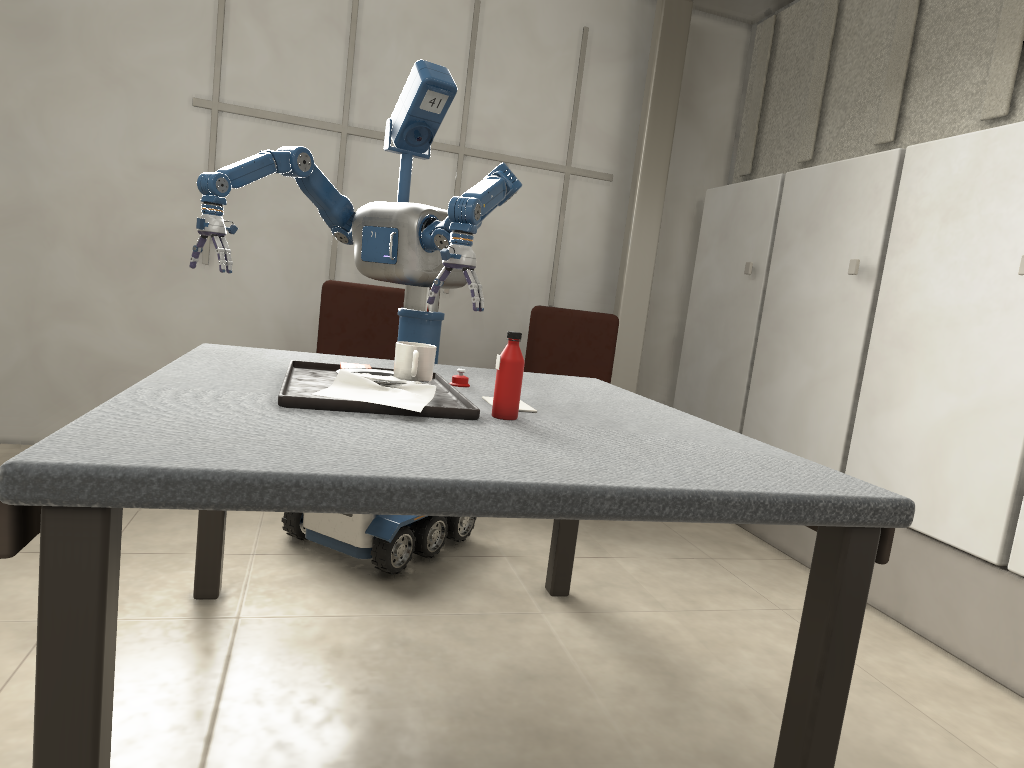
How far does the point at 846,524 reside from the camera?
40.57 inches

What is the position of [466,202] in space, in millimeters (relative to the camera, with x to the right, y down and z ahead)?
(-114, -456, 1705)

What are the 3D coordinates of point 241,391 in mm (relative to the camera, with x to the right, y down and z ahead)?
(-508, 14, 1274)

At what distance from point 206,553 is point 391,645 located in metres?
0.60

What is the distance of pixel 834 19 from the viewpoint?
10.239 feet

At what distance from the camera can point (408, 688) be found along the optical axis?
1.66m

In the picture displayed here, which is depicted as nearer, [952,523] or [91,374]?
[952,523]

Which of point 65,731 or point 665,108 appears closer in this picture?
point 65,731

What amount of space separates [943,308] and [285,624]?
2.33 metres

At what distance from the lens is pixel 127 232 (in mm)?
3216

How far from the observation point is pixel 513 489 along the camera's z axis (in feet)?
2.87

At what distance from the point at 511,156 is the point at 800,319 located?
171.0 cm

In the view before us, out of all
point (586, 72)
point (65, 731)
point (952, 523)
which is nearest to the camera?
point (65, 731)

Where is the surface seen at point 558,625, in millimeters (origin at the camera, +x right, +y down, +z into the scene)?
(143, 741, 2082)

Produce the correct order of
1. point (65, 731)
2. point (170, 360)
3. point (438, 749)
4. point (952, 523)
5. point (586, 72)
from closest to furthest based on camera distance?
point (65, 731)
point (438, 749)
point (952, 523)
point (170, 360)
point (586, 72)

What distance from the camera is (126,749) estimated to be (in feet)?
4.42

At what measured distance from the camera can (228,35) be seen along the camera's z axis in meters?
3.20

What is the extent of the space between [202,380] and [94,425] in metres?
0.44

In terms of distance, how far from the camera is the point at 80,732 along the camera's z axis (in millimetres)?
800

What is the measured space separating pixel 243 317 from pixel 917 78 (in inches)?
124.46

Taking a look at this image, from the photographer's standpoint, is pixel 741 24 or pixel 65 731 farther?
pixel 741 24

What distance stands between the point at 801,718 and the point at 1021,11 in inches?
96.42

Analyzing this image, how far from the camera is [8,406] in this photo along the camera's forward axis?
10.485 feet
